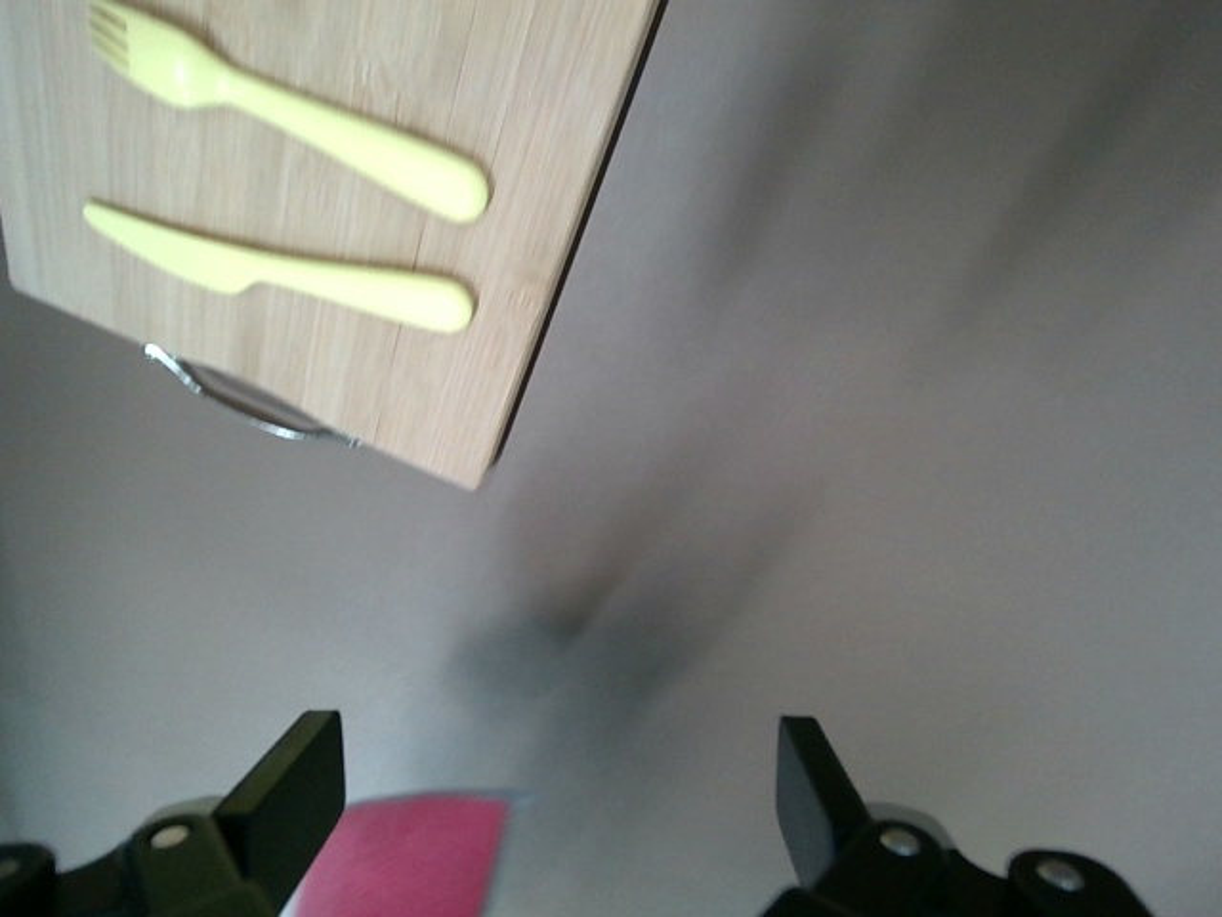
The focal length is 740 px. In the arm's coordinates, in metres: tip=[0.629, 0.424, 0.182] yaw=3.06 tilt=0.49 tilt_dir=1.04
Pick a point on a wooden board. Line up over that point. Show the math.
Wooden board: at (510, 81)
Spot straight below the gripper: (681, 380)
Gap right in the picture ≈ -0.062 m
Gap up in the picture ≈ 0.114 m
Picture right, in the arm's axes = (cos(yaw), sin(yaw)) = (cos(3.06), sin(3.06)) = (-0.997, 0.082)
Picture up, in the arm's axes = (-sin(yaw), cos(yaw)) = (-0.082, -0.997)
Move = gap right × picture right + gap up × picture up = -0.062 × (-0.997, 0.082) + 0.114 × (-0.082, -0.997) = (0.052, -0.119) m
Goal = tip + move = (0.629, 0.424) + (0.052, -0.119) = (0.681, 0.305) m
Length of the move = √(0.052² + (-0.119)²) = 0.130 m
Lined up to begin with (within 0.02 m)? 0.130 ≥ 0.02, so no
